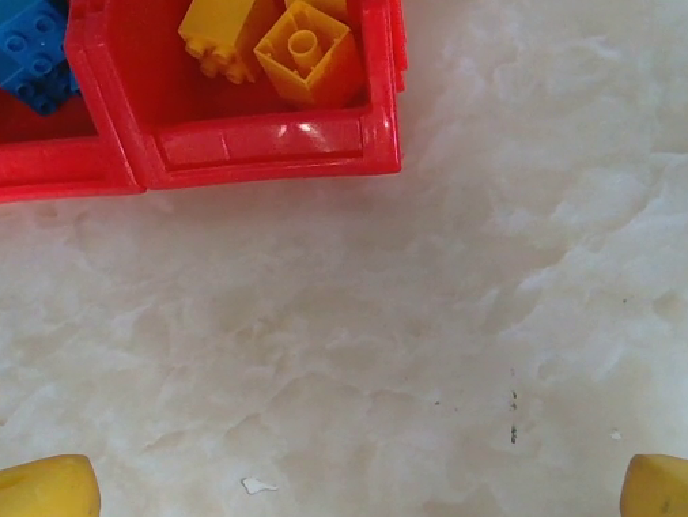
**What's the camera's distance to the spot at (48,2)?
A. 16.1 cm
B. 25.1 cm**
B. 25.1 cm

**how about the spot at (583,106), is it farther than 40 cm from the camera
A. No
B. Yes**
A. No

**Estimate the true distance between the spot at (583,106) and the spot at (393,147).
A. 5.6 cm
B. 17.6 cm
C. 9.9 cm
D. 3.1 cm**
C. 9.9 cm

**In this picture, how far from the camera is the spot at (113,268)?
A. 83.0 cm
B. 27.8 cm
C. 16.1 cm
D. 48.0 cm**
B. 27.8 cm

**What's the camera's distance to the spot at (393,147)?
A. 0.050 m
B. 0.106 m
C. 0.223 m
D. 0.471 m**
C. 0.223 m

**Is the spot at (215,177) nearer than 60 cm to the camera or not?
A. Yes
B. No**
A. Yes

